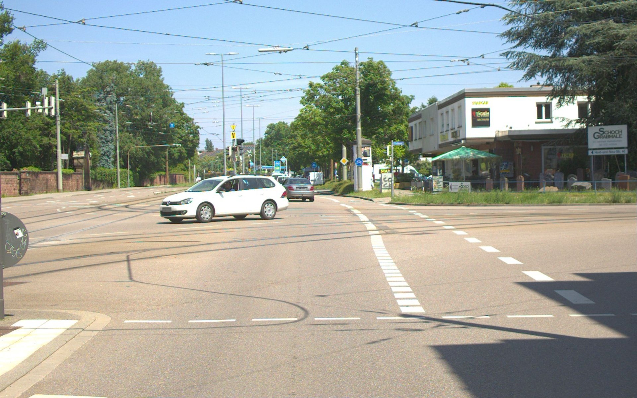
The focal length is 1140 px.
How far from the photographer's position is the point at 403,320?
39.0 feet

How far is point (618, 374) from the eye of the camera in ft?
28.6

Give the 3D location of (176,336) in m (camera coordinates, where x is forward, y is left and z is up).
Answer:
(10.89, 1.34, -1.35)

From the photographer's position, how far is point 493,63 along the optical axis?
39.7 m

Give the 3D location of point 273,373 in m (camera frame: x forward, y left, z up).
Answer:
(8.87, 0.33, -1.39)

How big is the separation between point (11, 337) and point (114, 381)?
8.11 ft

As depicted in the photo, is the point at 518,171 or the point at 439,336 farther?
the point at 518,171

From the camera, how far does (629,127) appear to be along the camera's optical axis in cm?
6246

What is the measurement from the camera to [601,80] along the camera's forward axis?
211 feet

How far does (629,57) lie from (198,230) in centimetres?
3951

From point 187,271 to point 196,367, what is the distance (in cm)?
873

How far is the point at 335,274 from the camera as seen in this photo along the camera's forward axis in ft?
56.9

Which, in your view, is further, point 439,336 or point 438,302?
point 438,302

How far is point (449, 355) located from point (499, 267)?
28.2ft

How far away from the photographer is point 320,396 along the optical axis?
8027 mm

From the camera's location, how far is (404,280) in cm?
1599

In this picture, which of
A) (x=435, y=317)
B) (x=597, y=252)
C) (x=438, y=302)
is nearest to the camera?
(x=435, y=317)

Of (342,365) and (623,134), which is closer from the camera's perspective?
(342,365)

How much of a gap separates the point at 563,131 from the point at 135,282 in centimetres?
5904

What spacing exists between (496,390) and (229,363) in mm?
2272

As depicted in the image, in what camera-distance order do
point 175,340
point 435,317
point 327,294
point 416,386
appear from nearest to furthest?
point 416,386 → point 175,340 → point 435,317 → point 327,294

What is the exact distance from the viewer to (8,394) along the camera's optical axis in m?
8.06

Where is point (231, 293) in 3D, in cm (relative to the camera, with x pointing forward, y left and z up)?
(1480, 110, -127)
